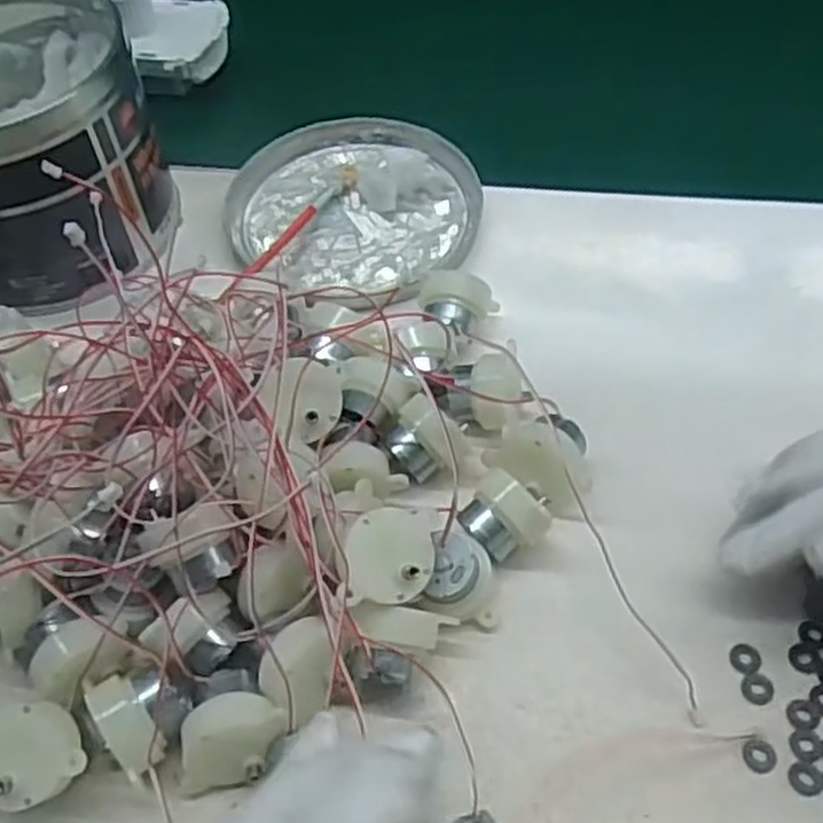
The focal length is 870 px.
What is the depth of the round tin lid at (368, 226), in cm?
45.9
